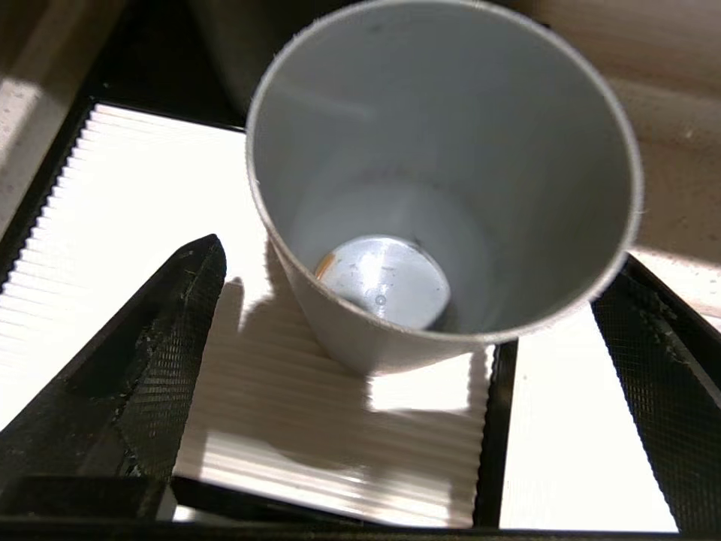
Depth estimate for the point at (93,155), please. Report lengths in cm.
22.2 cm
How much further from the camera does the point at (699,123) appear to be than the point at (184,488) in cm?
10.4 cm
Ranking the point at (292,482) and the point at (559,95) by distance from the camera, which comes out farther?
the point at (292,482)
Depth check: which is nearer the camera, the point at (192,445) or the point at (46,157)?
the point at (192,445)
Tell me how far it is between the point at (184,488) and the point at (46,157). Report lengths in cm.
15.8 cm
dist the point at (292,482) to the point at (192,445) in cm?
3.9 cm
